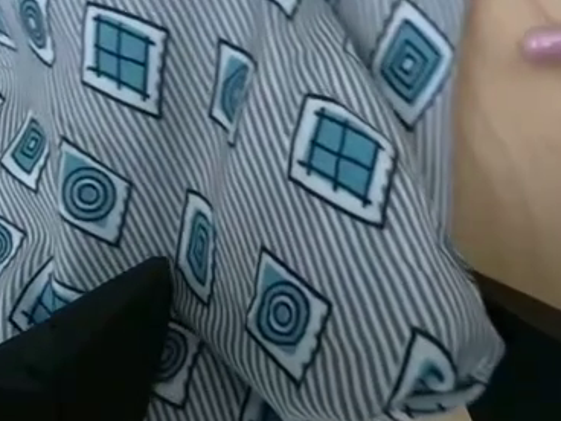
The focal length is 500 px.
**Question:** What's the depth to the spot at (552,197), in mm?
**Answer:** Somewhere near 98 millimetres.

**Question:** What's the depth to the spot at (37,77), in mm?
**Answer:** Somewhere near 114 millimetres.

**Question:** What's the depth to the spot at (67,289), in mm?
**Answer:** Somewhere near 104 millimetres.

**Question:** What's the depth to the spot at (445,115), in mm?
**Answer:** Somewhere near 95 millimetres.

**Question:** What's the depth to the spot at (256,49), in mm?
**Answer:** Somewhere near 94 millimetres.

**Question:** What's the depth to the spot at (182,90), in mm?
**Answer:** Somewhere near 100 millimetres.

